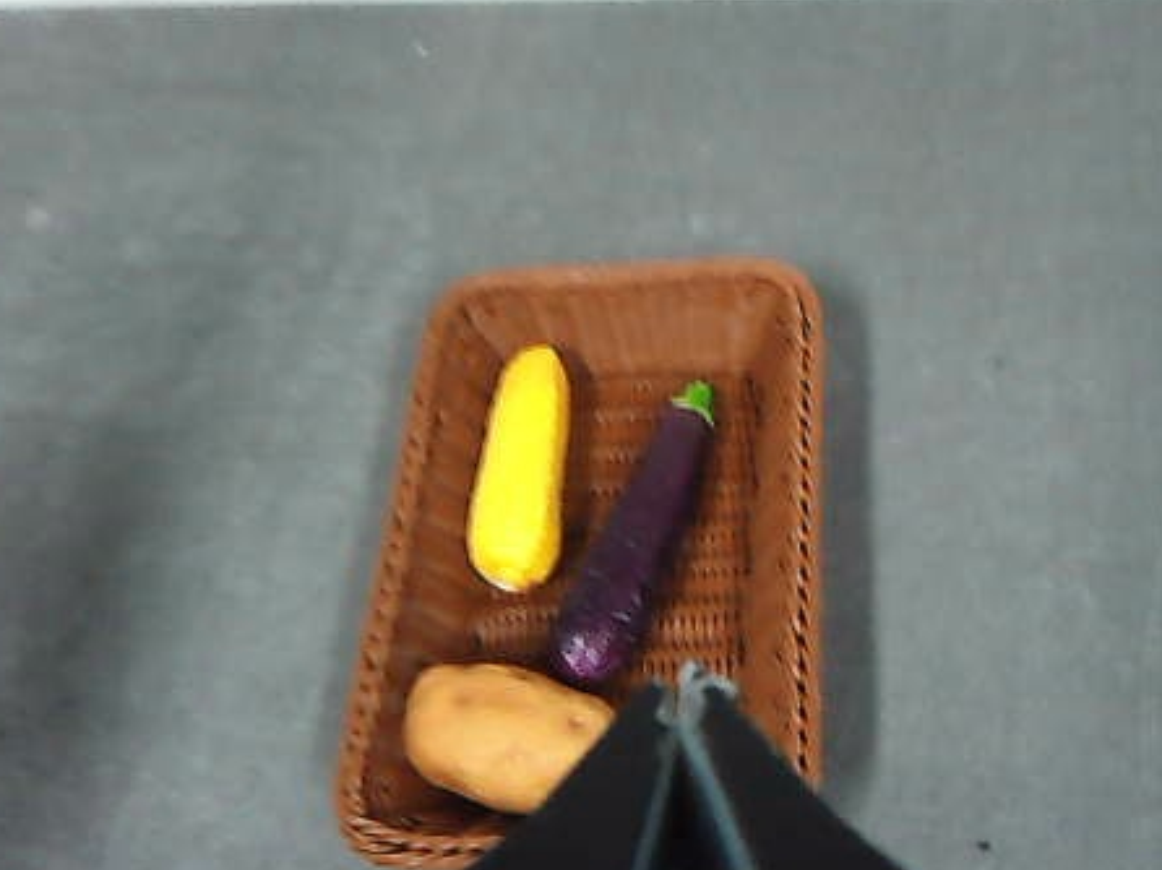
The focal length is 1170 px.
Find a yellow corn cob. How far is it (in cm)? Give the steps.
Pixel: (524, 467)
Endpoints: (477, 464), (567, 471)
Size in pixels = sqrt((567 - 477)**2 + (471 - 464)**2) = 90 px
Real size ~ 4.2 cm
Distance from the camera = focal length * real size / size in pixels = 1170 * 4.2 / 90 = 54.6 cm
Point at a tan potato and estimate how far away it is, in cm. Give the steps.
Pixel: (509, 733)
Endpoints: (472, 801), (525, 671)
Size in pixels = sqrt((525 - 472)**2 + (801 - 671)**2) = 140 px
Real size ~ 5.4 cm
Distance from the camera = focal length * real size / size in pixels = 1170 * 5.4 / 140 = 45.1 cm
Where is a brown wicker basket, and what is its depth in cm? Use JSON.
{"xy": [751, 378], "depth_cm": 59.9}
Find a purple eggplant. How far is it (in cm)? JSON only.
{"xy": [637, 545], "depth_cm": 52.0}
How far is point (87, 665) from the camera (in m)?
0.571
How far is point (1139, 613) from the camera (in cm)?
53.2
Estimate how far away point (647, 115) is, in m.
0.707
